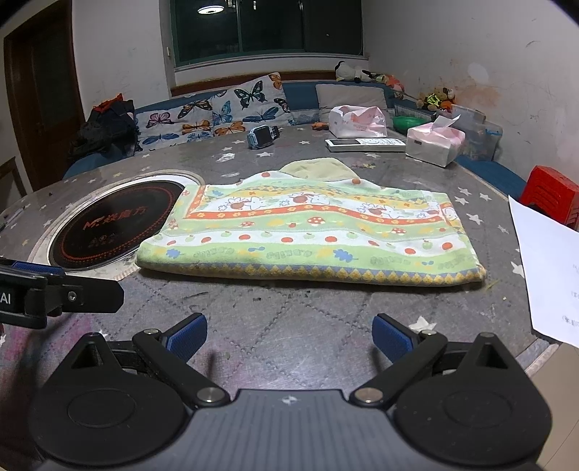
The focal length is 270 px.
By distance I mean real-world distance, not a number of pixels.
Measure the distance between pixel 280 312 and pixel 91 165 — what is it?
159.9cm

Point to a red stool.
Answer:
(550, 192)

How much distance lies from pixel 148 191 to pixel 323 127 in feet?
1.418

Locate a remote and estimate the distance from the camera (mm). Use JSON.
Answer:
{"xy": [366, 144], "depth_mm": 461}

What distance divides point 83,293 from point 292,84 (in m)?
2.181

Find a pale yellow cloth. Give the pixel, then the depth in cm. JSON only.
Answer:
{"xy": [318, 169], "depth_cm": 34.8}

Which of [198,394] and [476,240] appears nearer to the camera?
[198,394]

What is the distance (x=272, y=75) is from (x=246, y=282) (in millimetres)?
2007

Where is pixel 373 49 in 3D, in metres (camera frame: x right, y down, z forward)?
(0.915, -2.186, 2.237)

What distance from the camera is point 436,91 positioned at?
5.291 feet

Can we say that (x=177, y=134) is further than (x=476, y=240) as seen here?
Yes

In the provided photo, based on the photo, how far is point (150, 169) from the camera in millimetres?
472

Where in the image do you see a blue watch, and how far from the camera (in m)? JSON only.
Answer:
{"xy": [262, 136], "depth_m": 0.495}

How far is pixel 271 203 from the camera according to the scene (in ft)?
0.886

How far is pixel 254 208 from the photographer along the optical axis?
0.268 m

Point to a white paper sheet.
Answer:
(550, 268)

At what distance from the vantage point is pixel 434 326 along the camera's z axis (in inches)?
6.78

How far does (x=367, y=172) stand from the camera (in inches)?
15.20

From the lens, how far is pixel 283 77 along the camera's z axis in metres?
2.057

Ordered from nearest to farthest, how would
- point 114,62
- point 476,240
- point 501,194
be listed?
1. point 476,240
2. point 501,194
3. point 114,62

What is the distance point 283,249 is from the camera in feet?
0.693

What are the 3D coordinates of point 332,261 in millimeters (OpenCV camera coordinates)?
(32, 8, 202)
